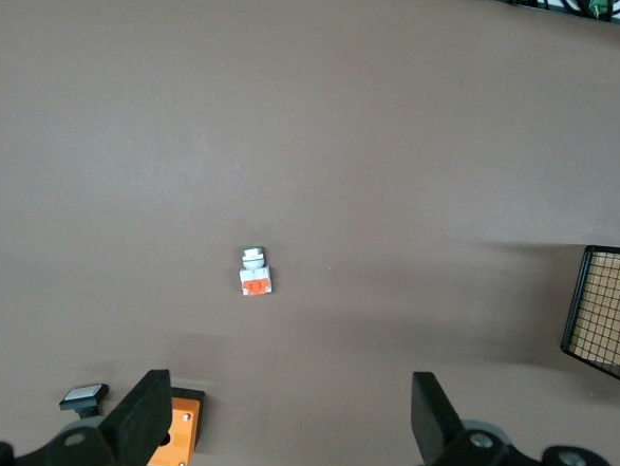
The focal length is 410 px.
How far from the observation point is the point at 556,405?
58.2 centimetres

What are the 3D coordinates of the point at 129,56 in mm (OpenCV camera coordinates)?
(-241, -236, 551)

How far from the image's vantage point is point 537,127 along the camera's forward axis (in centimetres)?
56.8

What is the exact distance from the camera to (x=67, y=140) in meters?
0.553

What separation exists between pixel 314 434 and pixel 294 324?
16.2 cm

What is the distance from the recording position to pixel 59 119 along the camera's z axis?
0.552 m

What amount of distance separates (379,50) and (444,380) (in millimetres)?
472

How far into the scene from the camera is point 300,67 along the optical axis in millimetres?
557

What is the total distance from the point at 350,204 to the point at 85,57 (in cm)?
40.5

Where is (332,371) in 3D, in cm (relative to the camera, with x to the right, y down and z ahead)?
(3.1, 19.6, 57.4)

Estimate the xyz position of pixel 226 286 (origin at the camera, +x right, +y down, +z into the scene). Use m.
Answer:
(-0.115, 0.075, 0.566)

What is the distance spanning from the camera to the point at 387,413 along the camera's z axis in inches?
22.73

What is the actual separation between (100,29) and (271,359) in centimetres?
50.2

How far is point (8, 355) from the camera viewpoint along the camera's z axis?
0.562m

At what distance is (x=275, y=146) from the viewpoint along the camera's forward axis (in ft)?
1.839

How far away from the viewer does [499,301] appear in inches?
22.65

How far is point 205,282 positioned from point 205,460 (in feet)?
0.836

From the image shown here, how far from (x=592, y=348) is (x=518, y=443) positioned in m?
0.178
